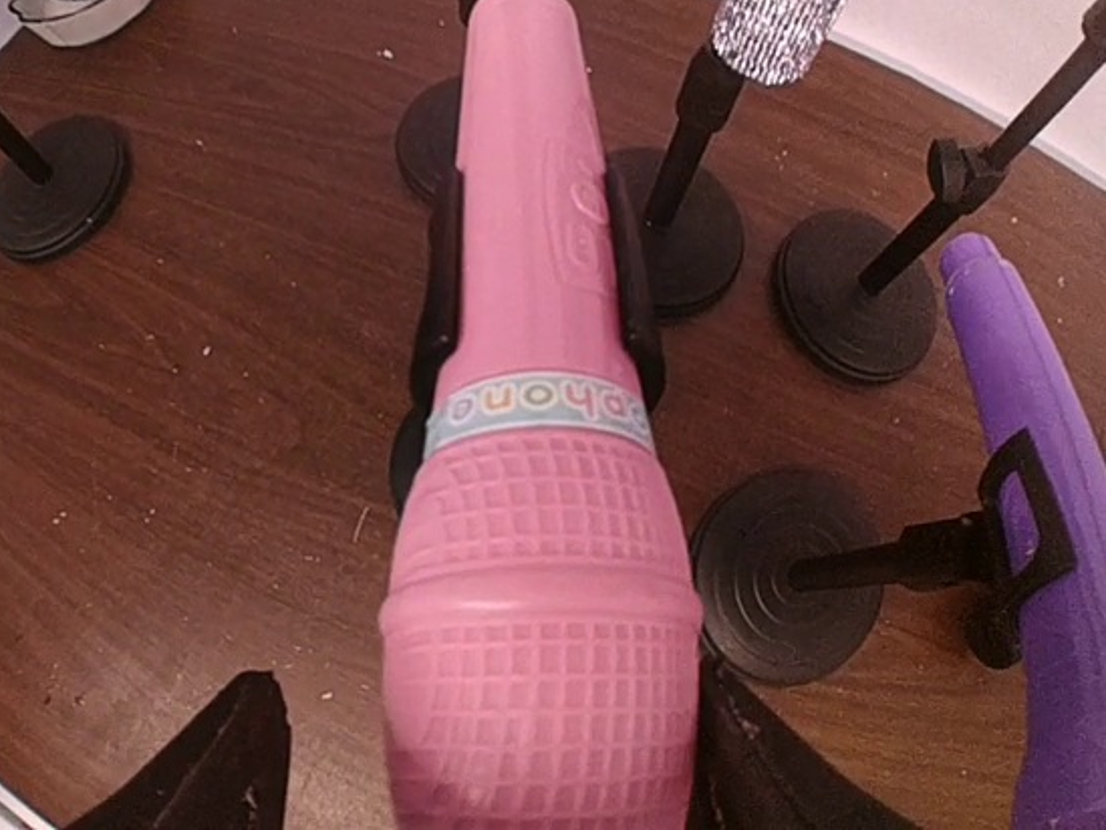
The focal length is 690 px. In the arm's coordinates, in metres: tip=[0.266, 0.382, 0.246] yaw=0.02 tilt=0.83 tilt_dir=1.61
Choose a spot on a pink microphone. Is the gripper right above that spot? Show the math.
Pink microphone: at (538, 617)
Going straight down, the gripper lands at: (482, 708)
Error right in the image ≈ 0.007 m
Error up in the image ≈ 0.014 m
Image right, in the arm's axes = (cos(yaw), sin(yaw)) = (cos(0.02), sin(0.02)) = (1.000, 0.020)
Image up, in the arm's axes = (-sin(yaw), cos(yaw)) = (-0.020, 1.000)
Move = error right × image right + error up × image up = 0.007 × (1.000, 0.020) + 0.014 × (-0.020, 1.000) = (0.007, 0.014) m
New position = tip + move = (0.266, 0.382) + (0.007, 0.014) = (0.273, 0.396) m
Distance to move = √(0.007² + 0.014²) = 0.016 m
Lined up (within 0.02 m)? 0.016 < 0.02, so yes
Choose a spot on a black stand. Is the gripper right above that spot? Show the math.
Black stand: at (853, 285)
Going straight down, the gripper lands at: (482, 708)
Error right in the image ≈ 0.213 m
Error up in the image ≈ 0.184 m
Image right, in the arm's axes = (cos(yaw), sin(yaw)) = (cos(0.02), sin(0.02)) = (1.000, 0.020)
Image up, in the arm's axes = (-sin(yaw), cos(yaw)) = (-0.020, 1.000)
Move = error right × image right + error up × image up = 0.213 × (1.000, 0.020) + 0.184 × (-0.020, 1.000) = (0.209, 0.188) m
New position = tip + move = (0.266, 0.382) + (0.209, 0.188) = (0.475, 0.570) m
Distance to move = √(0.209² + 0.188²) = 0.281 m
Lined up (within 0.02 m)? 0.281 ≥ 0.02, so no
